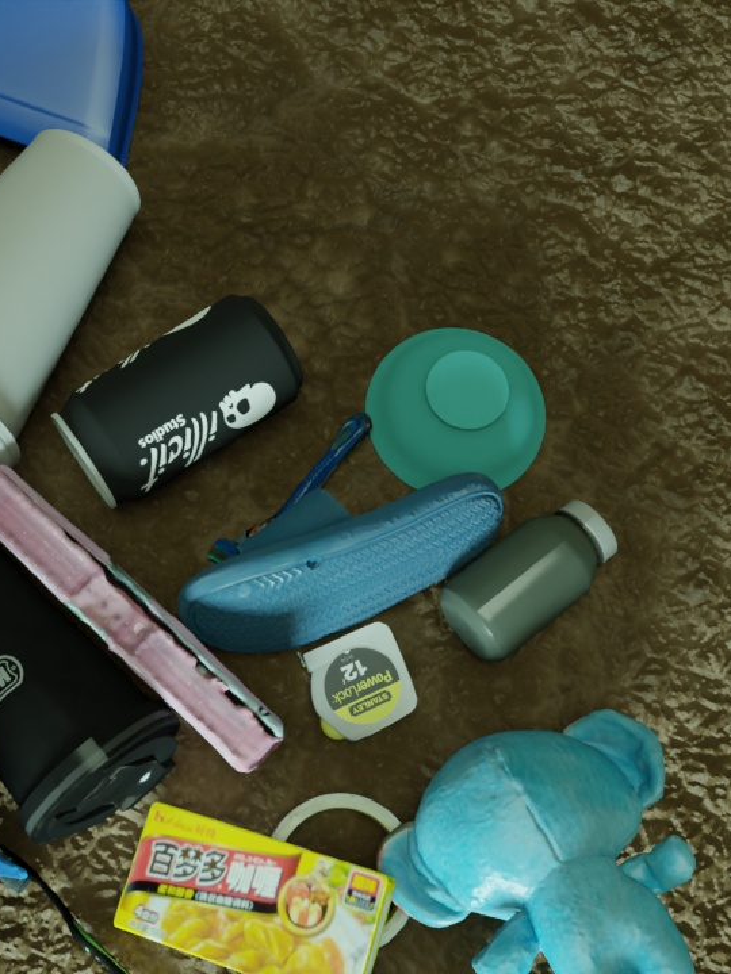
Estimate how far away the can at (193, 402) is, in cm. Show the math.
Edge pixels: (78, 462), (282, 331)
Real size parallel to the image plane: about 15.4 cm
Apparent size = sqrt((282 - 78)^2 + (462 - 331)^2) = 242 px
Focal length: about 1240 px
Depth = focal length * real size / apparent size = 1240 * 15.4 / 242 = 78.9 cm
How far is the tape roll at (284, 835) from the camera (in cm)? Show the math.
Edge pixels: (293, 808), (407, 923)
Real size parallel to the image plane: about 9.7 cm
Apparent size = sqrt((407 - 293)^2 + (923 - 808)^2) = 162 px
Depth = focal length * real size / apparent size = 1240 * 9.7 / 162 = 74.2 cm
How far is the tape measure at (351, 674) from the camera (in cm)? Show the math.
Edge pixels: (338, 638), (378, 732)
Real size parallel to the image plane: about 6.4 cm
Apparent size = sqrt((378 - 338)^2 + (732 - 638)^2) = 102 px
Depth = focal length * real size / apparent size = 1240 * 6.4 / 102 = 77.8 cm
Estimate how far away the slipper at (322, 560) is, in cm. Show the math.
Edge pixels: (183, 623), (503, 510)
Real size parallel to the image plane: about 21.0 cm
Apparent size = sqrt((503 - 183)^2 + (623 - 510)^2) = 339 px
Depth = focal length * real size / apparent size = 1240 * 21.0 / 339 = 76.8 cm
